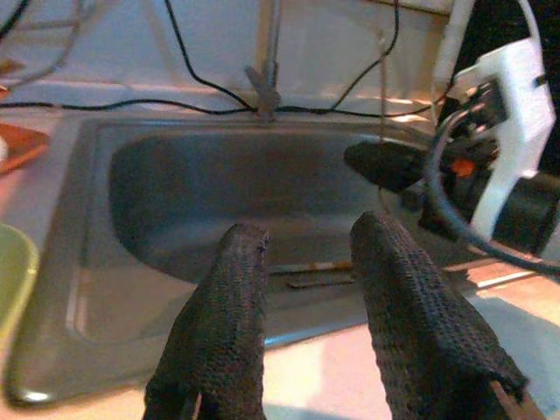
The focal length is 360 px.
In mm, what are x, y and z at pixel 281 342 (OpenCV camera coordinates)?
(0, 66, 177)

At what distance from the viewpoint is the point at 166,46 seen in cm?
51.5

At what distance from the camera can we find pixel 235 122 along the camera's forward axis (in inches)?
21.46

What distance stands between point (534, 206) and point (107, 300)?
0.240 m

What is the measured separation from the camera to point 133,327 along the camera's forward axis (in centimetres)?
17.4

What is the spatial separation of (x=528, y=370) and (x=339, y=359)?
0.342 feet

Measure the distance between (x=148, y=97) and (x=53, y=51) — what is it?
0.426 feet

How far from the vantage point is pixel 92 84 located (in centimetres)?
50.4

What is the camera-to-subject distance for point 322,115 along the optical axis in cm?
65.7

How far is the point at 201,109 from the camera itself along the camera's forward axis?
0.567 meters

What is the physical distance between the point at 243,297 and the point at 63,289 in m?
0.167

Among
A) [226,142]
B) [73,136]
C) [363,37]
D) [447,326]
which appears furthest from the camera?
[363,37]

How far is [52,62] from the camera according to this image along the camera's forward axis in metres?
0.471

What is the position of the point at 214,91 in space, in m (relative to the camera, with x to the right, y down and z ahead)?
(-0.108, -0.197, 0.568)

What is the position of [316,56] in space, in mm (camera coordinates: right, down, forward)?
(63, -279, 623)

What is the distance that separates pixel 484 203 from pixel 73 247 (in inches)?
10.09

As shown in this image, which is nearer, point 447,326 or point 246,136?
point 447,326

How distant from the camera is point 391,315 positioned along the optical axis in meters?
0.072

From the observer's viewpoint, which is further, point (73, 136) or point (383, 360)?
point (73, 136)

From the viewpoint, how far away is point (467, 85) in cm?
20.8

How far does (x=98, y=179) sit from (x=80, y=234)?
0.340ft

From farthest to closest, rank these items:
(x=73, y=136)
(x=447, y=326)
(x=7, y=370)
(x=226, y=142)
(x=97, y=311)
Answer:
(x=226, y=142) > (x=73, y=136) > (x=97, y=311) > (x=7, y=370) > (x=447, y=326)

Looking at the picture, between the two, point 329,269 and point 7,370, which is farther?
point 329,269
